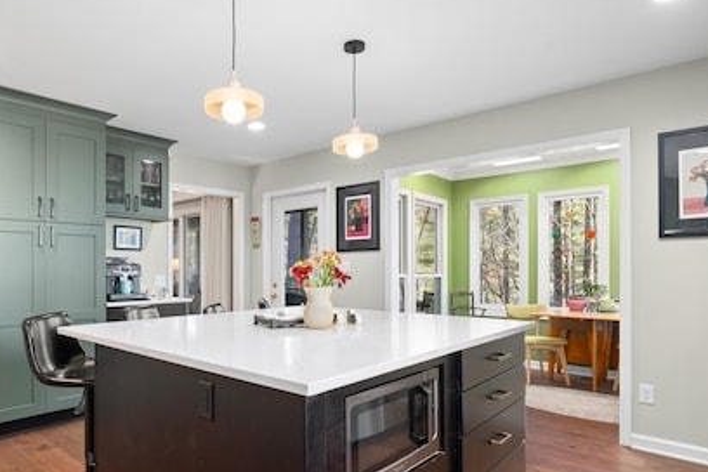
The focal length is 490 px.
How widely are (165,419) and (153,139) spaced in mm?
3639

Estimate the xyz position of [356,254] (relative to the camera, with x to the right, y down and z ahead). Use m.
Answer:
(0.00, 0.20, 4.97)

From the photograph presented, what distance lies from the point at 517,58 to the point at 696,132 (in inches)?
46.0

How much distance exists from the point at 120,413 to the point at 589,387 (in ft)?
15.3

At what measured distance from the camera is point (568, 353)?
19.0ft

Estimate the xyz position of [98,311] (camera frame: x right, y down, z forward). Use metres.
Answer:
(-2.06, 0.61, 3.66)

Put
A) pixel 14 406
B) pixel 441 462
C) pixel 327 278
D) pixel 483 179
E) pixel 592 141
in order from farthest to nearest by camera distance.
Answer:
pixel 483 179
pixel 592 141
pixel 14 406
pixel 327 278
pixel 441 462

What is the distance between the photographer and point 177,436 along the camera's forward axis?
1.49 m

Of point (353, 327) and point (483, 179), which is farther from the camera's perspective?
point (483, 179)

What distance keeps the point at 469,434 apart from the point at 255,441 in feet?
3.20

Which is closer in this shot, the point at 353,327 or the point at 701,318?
the point at 353,327

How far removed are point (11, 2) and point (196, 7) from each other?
0.87 m

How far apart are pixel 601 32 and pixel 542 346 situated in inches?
124

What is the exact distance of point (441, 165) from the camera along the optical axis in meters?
4.43

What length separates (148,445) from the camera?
160 cm

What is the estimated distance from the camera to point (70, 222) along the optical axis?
353 cm

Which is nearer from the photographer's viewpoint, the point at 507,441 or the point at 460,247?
the point at 507,441

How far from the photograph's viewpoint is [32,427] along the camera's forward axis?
3.23 metres

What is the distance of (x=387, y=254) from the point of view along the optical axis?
4.72 metres

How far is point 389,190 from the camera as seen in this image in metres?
4.71

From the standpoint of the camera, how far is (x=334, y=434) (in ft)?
4.13

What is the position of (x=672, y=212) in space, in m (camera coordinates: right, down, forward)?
(1.93, -0.12, 3.35)

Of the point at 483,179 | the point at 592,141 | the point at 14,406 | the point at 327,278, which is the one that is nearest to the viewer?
the point at 327,278
